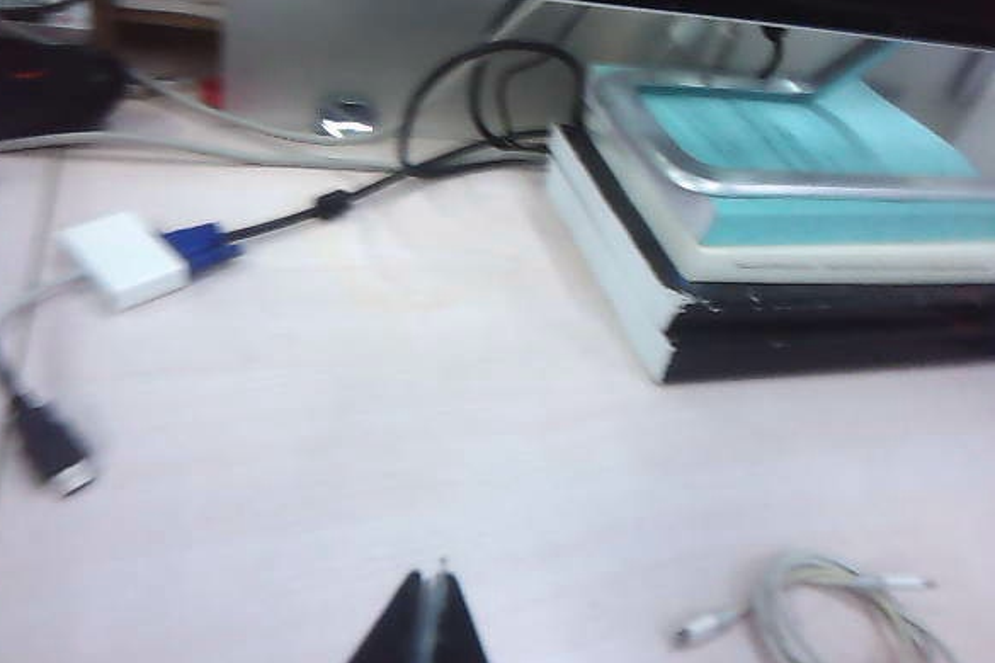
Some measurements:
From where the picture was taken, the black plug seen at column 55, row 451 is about 31.8 centimeters away.
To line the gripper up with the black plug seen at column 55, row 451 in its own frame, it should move 17.7 centimeters left and 13.3 centimeters down.
